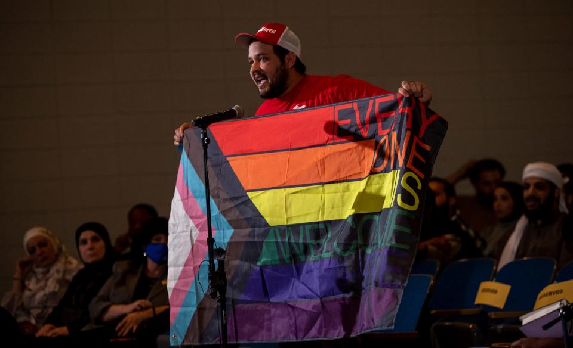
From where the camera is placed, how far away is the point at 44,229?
37.2ft

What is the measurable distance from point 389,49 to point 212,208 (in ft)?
24.8

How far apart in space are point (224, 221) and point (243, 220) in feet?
0.39

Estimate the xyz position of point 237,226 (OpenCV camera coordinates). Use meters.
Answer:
(-0.19, 0.21, 5.59)

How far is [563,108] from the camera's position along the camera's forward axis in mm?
13258

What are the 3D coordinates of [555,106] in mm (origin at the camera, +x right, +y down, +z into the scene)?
(2551, -643, 13250)

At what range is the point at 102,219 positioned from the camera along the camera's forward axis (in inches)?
490

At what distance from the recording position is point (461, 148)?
42.7 ft

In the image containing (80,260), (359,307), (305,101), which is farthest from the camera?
(80,260)

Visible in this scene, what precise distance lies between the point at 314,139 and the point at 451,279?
10.5 ft

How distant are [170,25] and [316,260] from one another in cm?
780

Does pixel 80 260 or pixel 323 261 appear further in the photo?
pixel 80 260

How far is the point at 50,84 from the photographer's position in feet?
41.0

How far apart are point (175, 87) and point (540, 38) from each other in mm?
3542

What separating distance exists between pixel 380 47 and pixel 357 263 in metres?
8.20

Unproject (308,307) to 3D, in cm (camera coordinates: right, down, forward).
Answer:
(8, 49, 513)

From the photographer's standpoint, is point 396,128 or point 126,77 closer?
point 396,128

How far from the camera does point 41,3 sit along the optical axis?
1254cm

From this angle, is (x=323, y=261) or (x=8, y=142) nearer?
(x=323, y=261)

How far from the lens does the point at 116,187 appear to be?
12523mm

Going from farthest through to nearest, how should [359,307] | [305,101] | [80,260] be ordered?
1. [80,260]
2. [305,101]
3. [359,307]

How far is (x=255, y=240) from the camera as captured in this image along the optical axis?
5.48m

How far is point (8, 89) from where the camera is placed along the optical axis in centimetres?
1239
